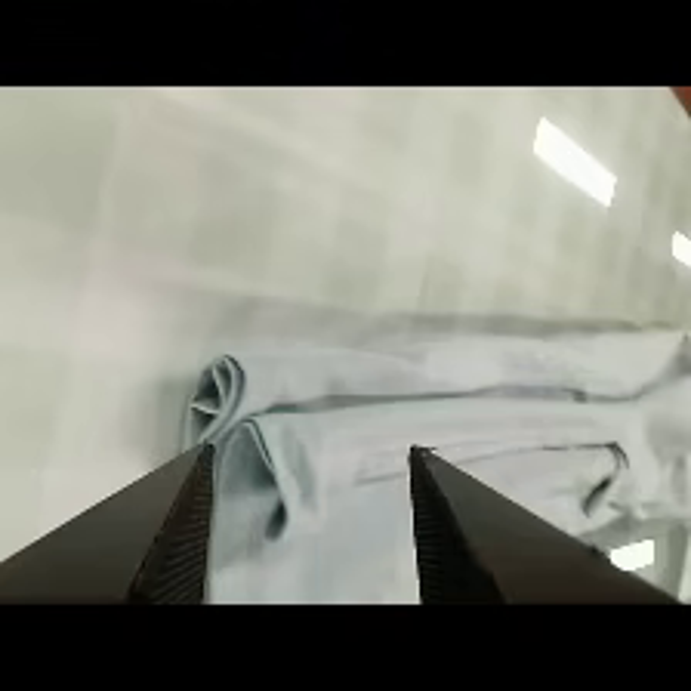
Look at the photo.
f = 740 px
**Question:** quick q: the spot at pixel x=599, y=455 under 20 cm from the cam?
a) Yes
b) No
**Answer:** b

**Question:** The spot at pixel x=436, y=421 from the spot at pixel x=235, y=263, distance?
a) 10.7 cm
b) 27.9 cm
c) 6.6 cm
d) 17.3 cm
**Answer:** d

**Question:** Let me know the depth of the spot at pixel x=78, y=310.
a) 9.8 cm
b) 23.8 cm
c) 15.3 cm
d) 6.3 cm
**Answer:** b

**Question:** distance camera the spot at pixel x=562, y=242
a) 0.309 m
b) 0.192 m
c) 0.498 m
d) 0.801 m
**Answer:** c

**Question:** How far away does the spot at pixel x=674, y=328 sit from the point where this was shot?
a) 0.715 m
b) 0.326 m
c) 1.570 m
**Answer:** a

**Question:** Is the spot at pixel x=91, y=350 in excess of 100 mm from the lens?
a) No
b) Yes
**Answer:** b

